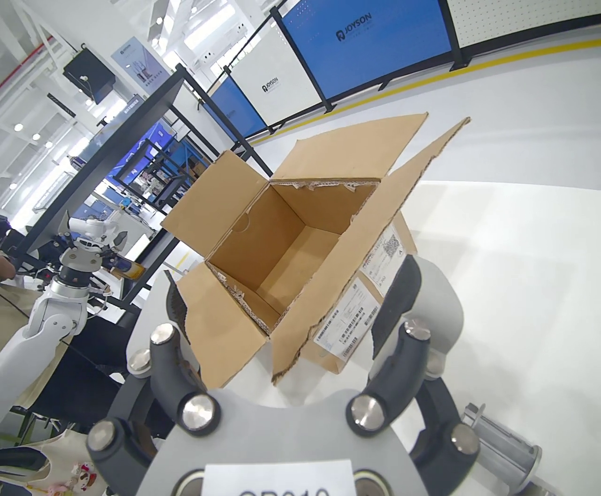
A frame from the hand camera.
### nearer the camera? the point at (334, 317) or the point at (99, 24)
the point at (334, 317)

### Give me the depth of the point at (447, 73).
roughly 1.70 metres

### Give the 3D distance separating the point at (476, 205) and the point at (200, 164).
roughly 3.93 metres

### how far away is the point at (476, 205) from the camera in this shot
roughly 0.34 metres

